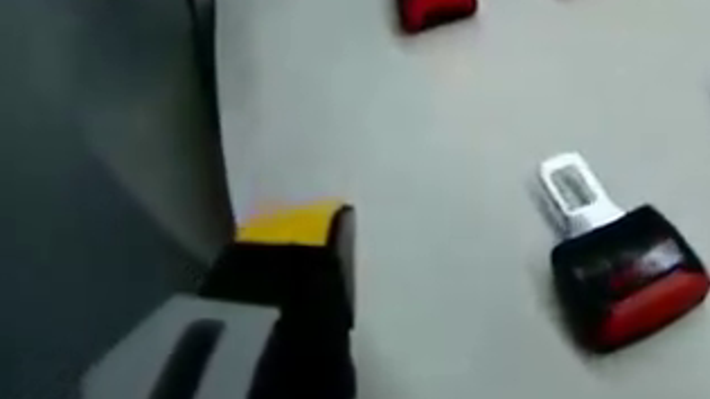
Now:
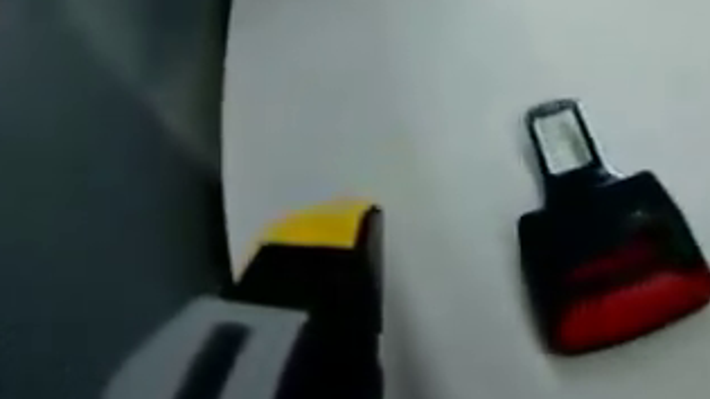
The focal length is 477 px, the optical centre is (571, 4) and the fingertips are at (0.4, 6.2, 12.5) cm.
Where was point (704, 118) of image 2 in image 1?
[676, 164]
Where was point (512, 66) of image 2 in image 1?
[512, 130]
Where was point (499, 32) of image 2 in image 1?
[495, 103]
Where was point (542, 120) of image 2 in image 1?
[550, 171]
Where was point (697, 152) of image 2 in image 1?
[676, 190]
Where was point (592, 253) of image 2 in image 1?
[614, 270]
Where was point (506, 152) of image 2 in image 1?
[520, 199]
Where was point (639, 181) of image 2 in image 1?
[641, 212]
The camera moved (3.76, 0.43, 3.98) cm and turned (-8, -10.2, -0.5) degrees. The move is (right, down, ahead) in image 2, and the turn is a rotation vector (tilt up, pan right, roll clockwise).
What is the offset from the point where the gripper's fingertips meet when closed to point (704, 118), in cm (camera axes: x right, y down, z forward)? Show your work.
Same point in image 1: (676, 164)
Lens distortion: small
With the camera's turn undone = (676, 164) rotated by (8, 10.2, 0.5) degrees = (763, 101)
Parallax in x = 763 - 704 = 59 px
Pixels from centre = 763 - 571 = 192 px
Depth = (focal length * move right - pixels from centre * move ahead) / parallax = (477 * 3.76 - 192 * 3.98) / 59 = (1793.52 - 764.16) / 59 = 1029.36 / 59 = 17.4 cm
Right of the camera ~ 5.1 cm
Down from the camera ~ 4.4 cm
From the fingertips = (right, down, depth) - fingertips = (5.1, 4.4, 17.4) - (0.4, 6.2, 12.5) = (4.7, -1.8, 4.9) cm
Would closing now pinch that exact spot? no
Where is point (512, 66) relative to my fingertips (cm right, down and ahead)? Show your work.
Same point in image 1: (512, 130)
Lens distortion: small
With the camera's turn undone = (512, 130) rotated by (8, 10.2, 0.5) degrees = (597, 60)
Parallax in x = 597 - 512 = 85 px
Pixels from centre = 597 - 571 = 26 px
Depth = (focal length * move right - pixels from centre * move ahead) / parallax = (477 * 3.76 - 26 * 3.98) / 85 = (1793.52 - 103.48) / 85 = 1690.04 / 85 = 19.9 cm
Right of the camera = (x - centre x) * depth / focal length = (512 - 571) * 19.9 / 477 = -2.5 cm
Down from the camera = (y - centre y) * depth / focal length = (66 - 4) * 19.9 / 477 = 2.6 cm
From the fingertips = (right, down, depth) - fingertips = (-2.5, 2.6, 19.9) - (0.4, 6.2, 12.5) = (-2.9, -3.6, 7.4) cm
Would closing now pinch that exact spot? no
